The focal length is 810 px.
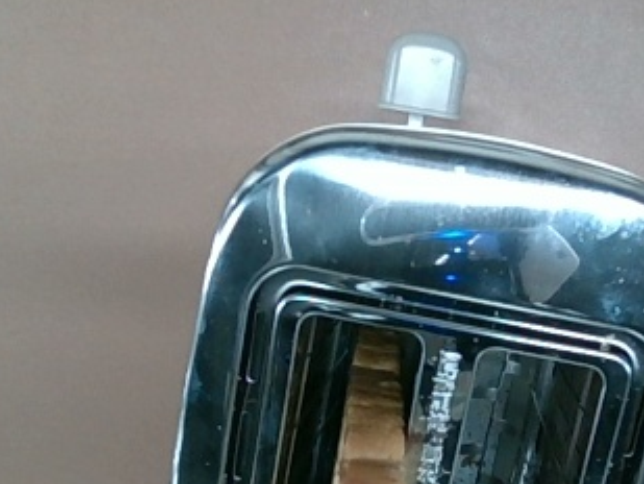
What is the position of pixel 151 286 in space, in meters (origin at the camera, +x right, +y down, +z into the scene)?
(-0.089, 0.024, 0.431)

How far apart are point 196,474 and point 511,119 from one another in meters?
0.238

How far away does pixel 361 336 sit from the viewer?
0.828ft

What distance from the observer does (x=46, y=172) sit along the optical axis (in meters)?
0.435

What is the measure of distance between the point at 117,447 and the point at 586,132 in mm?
297

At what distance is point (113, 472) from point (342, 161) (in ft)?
0.962

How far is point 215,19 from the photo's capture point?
412mm

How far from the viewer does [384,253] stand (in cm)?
22.3

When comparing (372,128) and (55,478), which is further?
(55,478)

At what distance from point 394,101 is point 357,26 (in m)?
0.148

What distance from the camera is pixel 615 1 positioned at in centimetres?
38.0

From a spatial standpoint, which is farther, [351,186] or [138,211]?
[138,211]

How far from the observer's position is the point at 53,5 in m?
0.426

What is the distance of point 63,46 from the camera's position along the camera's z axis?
427 mm

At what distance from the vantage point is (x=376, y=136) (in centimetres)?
22.6

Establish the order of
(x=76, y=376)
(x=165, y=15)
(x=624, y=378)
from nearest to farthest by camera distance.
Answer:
(x=624, y=378) < (x=165, y=15) < (x=76, y=376)

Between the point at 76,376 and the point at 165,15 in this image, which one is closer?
the point at 165,15

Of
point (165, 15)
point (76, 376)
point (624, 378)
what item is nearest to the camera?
point (624, 378)

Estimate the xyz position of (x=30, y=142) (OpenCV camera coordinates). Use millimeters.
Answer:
(-149, -50, 435)

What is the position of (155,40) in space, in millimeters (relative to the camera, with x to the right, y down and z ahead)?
(-81, -98, 418)

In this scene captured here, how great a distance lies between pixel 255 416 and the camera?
23.6 centimetres

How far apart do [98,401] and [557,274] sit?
0.303 metres
